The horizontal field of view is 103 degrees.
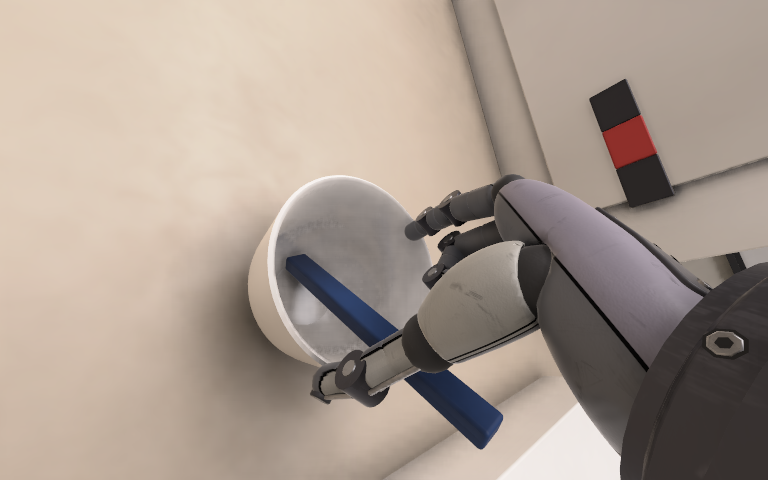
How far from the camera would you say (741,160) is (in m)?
0.295

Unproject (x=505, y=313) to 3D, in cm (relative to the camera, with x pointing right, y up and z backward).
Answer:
(3.0, -1.8, -7.5)

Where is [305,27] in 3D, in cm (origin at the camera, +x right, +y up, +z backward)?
(-7.6, 20.6, -29.9)

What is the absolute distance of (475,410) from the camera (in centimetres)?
12.1

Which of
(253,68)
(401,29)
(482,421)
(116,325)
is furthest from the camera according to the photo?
(401,29)

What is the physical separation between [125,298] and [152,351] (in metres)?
0.030

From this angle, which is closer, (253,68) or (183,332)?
(183,332)

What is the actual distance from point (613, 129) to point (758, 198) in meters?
0.146

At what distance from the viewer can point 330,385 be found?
0.365 ft

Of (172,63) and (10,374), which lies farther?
(172,63)

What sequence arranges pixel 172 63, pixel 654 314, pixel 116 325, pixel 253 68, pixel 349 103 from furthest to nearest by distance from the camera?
pixel 349 103, pixel 253 68, pixel 172 63, pixel 116 325, pixel 654 314

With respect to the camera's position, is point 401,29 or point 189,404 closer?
point 189,404

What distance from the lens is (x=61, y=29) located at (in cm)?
17.1

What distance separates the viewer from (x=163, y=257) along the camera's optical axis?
17.1 cm

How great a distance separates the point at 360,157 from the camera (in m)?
0.296

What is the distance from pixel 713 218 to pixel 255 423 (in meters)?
0.451

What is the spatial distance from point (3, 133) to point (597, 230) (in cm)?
24.5

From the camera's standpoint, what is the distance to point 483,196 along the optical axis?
123 millimetres

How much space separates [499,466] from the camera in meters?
0.205

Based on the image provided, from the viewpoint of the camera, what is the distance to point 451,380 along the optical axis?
13.3 cm

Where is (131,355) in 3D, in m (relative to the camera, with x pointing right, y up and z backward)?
(-0.124, -0.057, -0.151)

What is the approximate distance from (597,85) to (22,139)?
523mm
